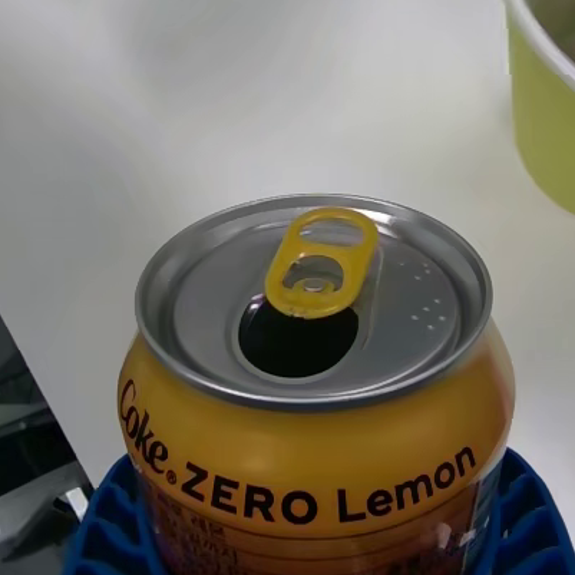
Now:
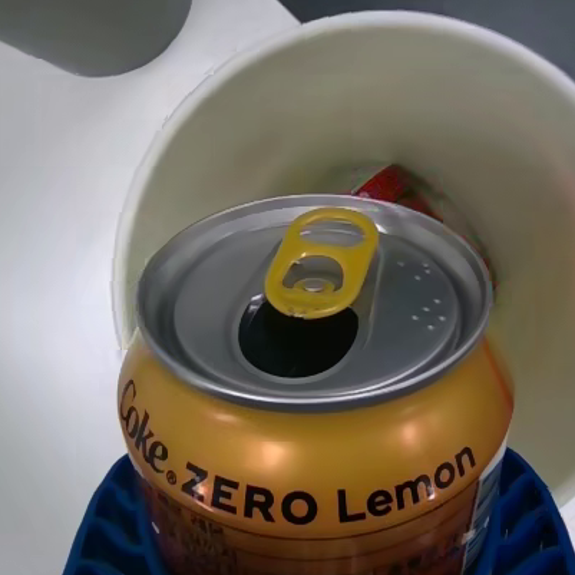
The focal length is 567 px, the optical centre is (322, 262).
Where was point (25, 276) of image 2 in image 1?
[246, 123]
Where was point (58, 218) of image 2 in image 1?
[285, 70]
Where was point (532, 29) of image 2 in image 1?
out of view
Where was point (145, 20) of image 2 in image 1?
out of view
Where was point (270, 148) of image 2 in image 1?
out of view
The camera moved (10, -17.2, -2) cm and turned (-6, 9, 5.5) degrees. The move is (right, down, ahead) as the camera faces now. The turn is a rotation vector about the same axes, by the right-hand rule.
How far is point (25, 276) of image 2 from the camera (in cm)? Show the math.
Same point in image 1: (246, 123)
Lens distortion: small
Without the rotation = (246, 123) rotated by (6, -9, -5.5) degrees = (131, 65)
Parallax in y = 65 - 276 = -211 px
Pixels from centre = 65 - 262 = -197 px
Depth = (focal length × move down - pixels from centre × move ahead) / parallax = (567 × (-17.2) - (-197) × (-2)) / (-211) = (-9752.4 - 394) / (-211) = -10146.4 / (-211) = 48.1 cm
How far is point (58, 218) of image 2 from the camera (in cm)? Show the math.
Same point in image 1: (285, 70)
Lens distortion: small
Without the rotation = (285, 70) rotated by (6, -9, -5.5) degrees = (168, 4)
Parallax in y = 4 - 218 = -214 px
Pixels from centre = 4 - 262 = -258 px
Depth = (focal length × move down - pixels from centre × move ahead) / parallax = (567 × (-17.2) - (-258) × (-2)) / (-214) = (-9752.4 - 516) / (-214) = -10268.4 / (-214) = 48.0 cm
